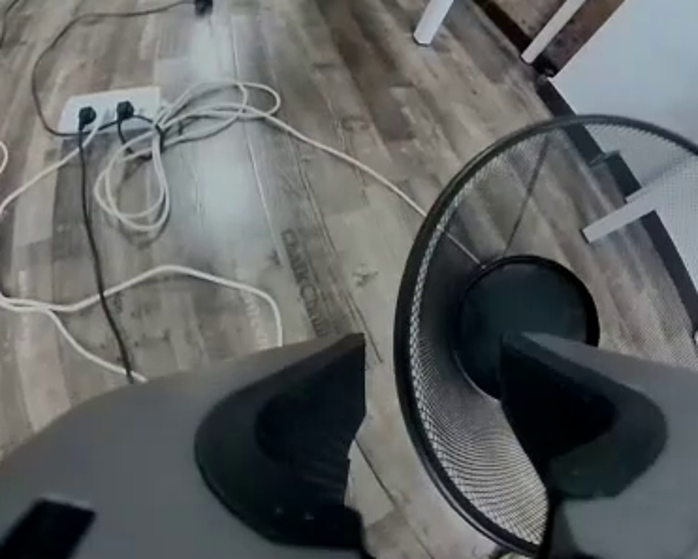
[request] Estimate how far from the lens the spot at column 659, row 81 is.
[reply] 42.4 cm.
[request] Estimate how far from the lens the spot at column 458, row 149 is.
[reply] 66.2 cm.
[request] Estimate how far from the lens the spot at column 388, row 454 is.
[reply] 45.5 cm.
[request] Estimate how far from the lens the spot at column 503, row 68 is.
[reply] 87.7 cm.
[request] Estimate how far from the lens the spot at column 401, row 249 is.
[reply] 55.1 cm.
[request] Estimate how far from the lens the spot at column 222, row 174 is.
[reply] 51.2 cm.
